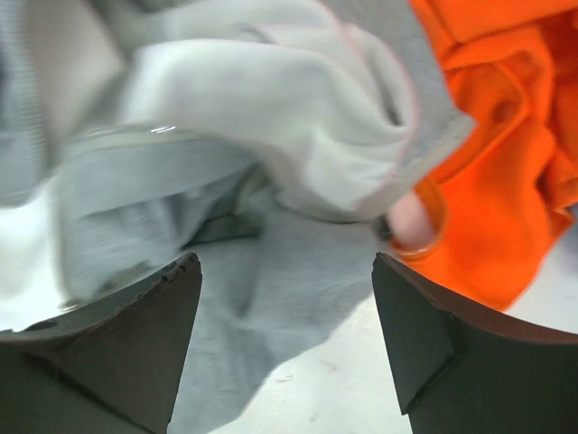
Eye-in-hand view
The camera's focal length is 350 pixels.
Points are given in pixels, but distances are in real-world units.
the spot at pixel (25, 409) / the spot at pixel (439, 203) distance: 269 mm
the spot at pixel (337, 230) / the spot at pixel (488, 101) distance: 163 mm
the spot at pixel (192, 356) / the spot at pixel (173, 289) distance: 201 mm
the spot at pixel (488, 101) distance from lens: 277 mm
